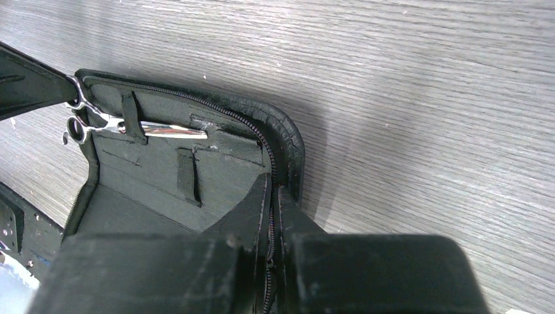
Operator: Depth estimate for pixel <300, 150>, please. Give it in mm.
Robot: 160 millimetres
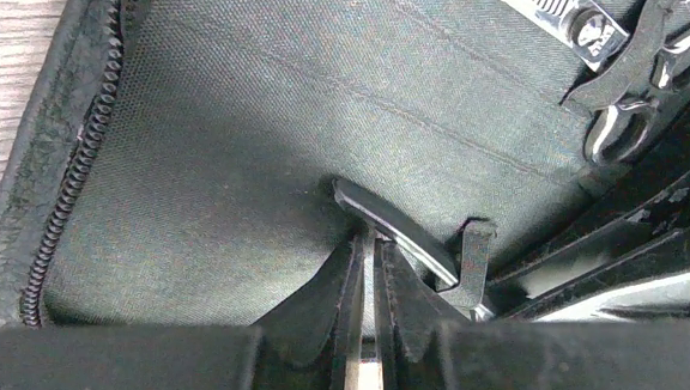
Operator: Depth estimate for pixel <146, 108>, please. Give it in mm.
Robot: 98 millimetres
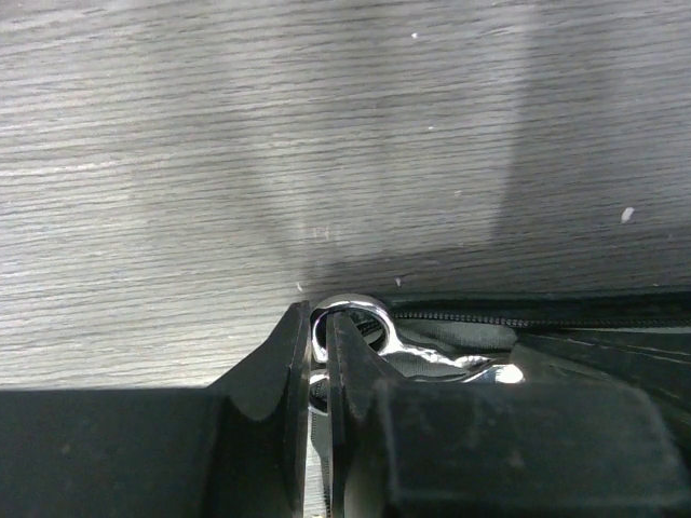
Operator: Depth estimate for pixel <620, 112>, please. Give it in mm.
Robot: 143 millimetres
